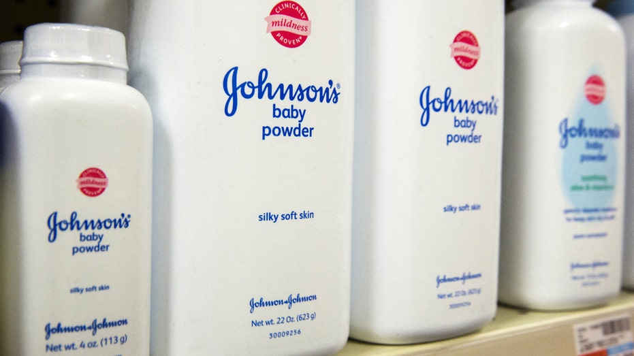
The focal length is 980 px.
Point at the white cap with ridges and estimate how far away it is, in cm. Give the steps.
Location: (74, 45)
Endpoints: (24, 42), (124, 49)
Size in pixels = √((124 − 24)² + (49 − 42)²) = 100 px
True size ≈ 4.3 cm
Depth = focal length × true size / size in pixels = 980 × 4.3 / 100 = 42.1 cm
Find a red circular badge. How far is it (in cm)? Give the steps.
Location: (466, 50)
Endpoints: (463, 30), (468, 69)
Size in pixels = √((468 − 463)² + (69 − 30)²) = 39 px
True size ≈ 2.0 cm
Depth = focal length × true size / size in pixels = 980 × 2.0 / 39 = 50.3 cm
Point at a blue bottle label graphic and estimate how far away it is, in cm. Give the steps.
Location: (590, 150)
Endpoints: (589, 212), (593, 73)
Size in pixels = √((593 − 589)² + (212 − 73)²) = 139 px
True size ≈ 8.3 cm
Depth = focal length × true size / size in pixels = 980 × 8.3 / 139 = 58.5 cm
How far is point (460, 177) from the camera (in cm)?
52.0
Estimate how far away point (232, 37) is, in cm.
44.7
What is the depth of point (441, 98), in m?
0.509
